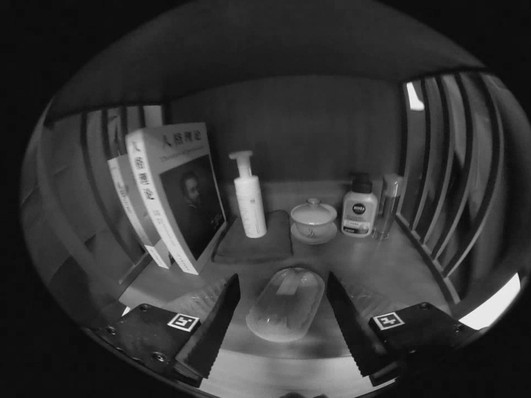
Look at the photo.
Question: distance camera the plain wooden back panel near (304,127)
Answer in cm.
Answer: 32.2

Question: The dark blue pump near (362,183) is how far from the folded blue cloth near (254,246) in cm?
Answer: 21.6

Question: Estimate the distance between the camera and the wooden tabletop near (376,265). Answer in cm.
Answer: 22.8

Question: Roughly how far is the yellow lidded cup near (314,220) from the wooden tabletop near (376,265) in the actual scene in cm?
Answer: 13.4

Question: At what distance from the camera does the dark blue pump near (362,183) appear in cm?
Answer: 26.1

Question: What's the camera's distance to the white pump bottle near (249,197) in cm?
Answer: 30.2

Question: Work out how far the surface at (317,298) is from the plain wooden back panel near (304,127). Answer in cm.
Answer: 33.0

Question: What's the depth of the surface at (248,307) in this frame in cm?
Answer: 20.0

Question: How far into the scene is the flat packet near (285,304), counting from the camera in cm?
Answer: 15.8

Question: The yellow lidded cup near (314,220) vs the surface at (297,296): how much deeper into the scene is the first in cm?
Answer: 11.3

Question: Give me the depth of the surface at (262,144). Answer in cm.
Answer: 35.5

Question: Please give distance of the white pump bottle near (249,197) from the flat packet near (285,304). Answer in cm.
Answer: 19.8

